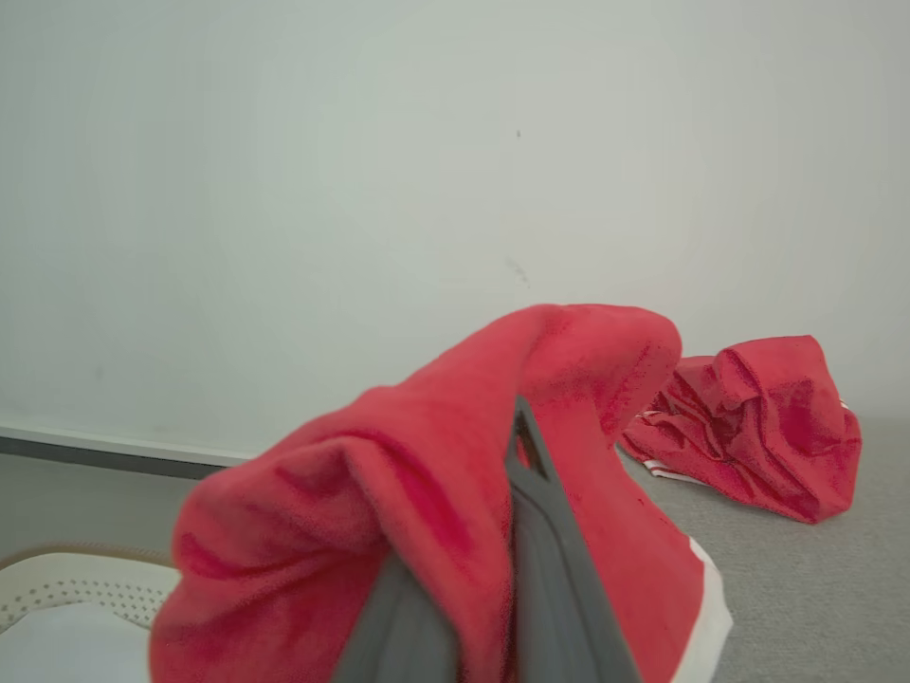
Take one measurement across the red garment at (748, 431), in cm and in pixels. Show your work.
Physical size ~ 12.5 cm
Edges: (728, 496), (778, 337)
Size in pixels = sqrt((778 - 728)**2 + (496 - 337)**2) = 167 px
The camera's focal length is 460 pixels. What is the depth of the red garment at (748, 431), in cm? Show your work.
Depth = focal length * physical size / size in pixels = 460 * 12.5 / 167 = 34.4 cm
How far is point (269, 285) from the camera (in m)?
0.633
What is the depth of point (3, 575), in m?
0.457
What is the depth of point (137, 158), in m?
0.559
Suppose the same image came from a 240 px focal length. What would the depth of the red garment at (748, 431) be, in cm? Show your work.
Depth = focal length * physical size / size in pixels = 240 * 12.5 / 167 = 18.0 cm
